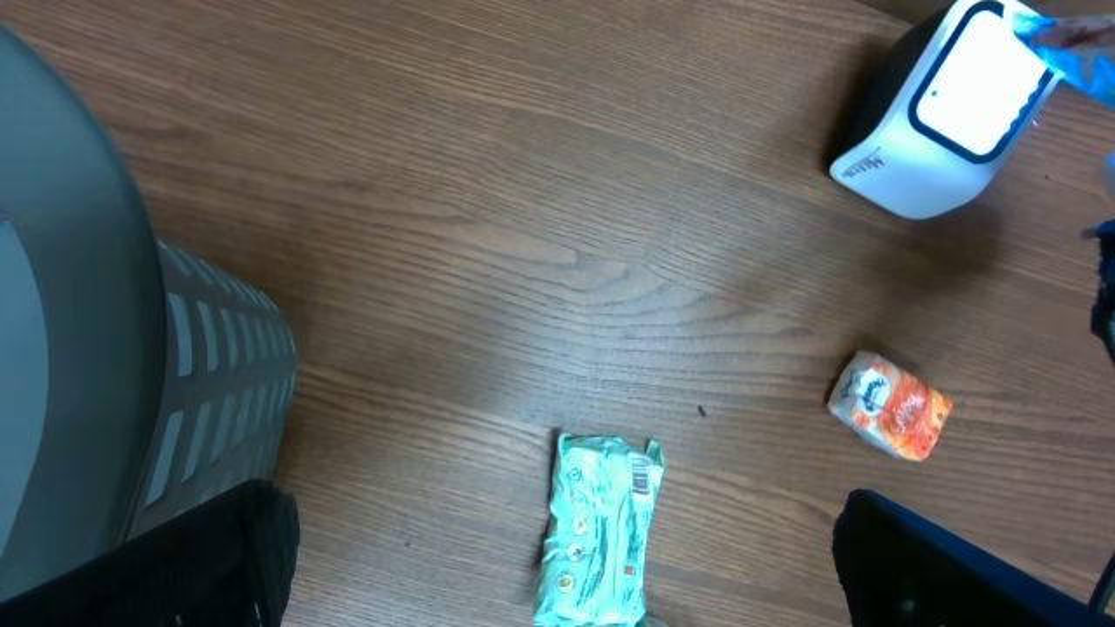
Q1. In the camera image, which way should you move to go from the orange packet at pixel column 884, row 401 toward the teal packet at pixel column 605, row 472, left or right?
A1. left

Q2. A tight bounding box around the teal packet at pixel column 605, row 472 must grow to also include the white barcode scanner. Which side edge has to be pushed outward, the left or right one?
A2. right

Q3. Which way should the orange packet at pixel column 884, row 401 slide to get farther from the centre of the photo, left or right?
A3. right

